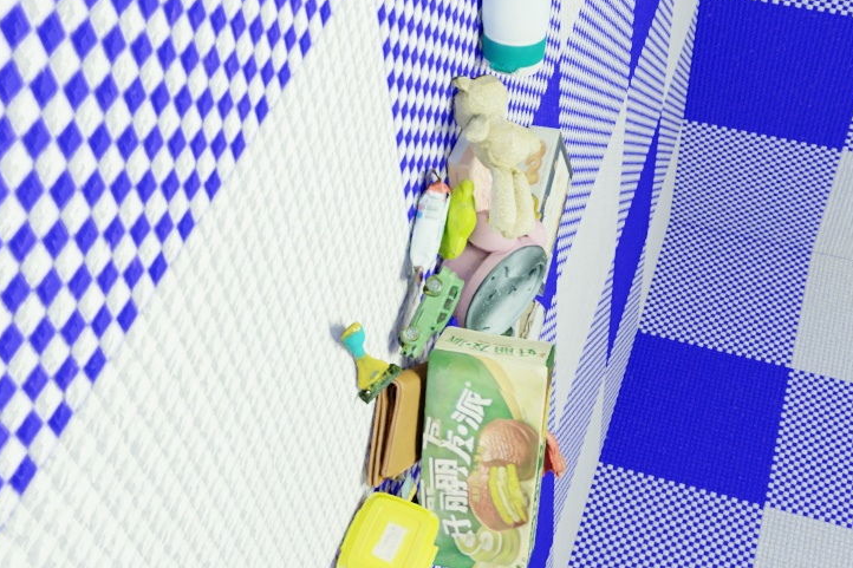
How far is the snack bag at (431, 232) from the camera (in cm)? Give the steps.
Edges: (439, 176), (416, 275)
Physical size across the line of sight: about 9.1 cm
Size in pixels = sqrt((439 - 416)^2 + (275 - 176)^2) = 102 px
Focal length: about 1080 px
Distance = focal length * physical size / size in pixels = 1080 * 9.1 / 102 = 96.4 cm
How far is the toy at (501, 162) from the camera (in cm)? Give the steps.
Edges: (477, 77), (528, 234)
Physical size across the line of sight: about 15.1 cm
Size in pixels = sqrt((528 - 477)^2 + (234 - 77)^2) = 165 px
Distance = focal length * physical size / size in pixels = 1080 * 15.1 / 165 = 98.8 cm
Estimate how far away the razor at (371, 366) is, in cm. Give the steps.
Edges: (341, 334), (388, 385)
Physical size across the line of sight: about 5.6 cm
Size in pixels = sqrt((388 - 341)^2 + (385 - 334)^2) = 69 px
Distance = focal length * physical size / size in pixels = 1080 * 5.6 / 69 = 87.7 cm
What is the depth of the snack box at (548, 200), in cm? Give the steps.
Edges: (546, 126), (546, 296)
Physical size across the line of sight: about 21.6 cm
Size in pixels = 296 - 126 = 170 px
Distance = focal length * physical size / size in pixels = 1080 * 21.6 / 170 = 137.2 cm
